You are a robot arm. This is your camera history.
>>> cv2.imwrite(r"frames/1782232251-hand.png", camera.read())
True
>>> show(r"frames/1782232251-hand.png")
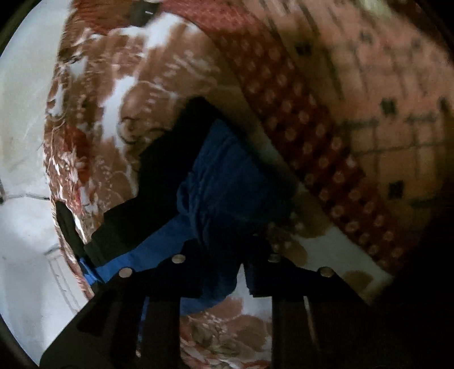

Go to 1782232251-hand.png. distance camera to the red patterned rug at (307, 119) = 0.103 metres
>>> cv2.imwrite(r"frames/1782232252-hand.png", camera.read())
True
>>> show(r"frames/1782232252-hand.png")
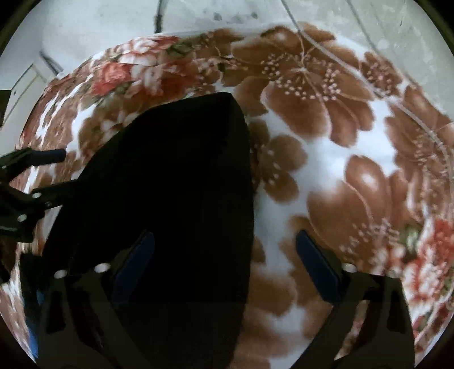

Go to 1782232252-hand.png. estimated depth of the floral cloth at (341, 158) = 0.145 metres
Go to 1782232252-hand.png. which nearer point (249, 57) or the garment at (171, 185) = the garment at (171, 185)
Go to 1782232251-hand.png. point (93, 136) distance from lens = 0.261 metres
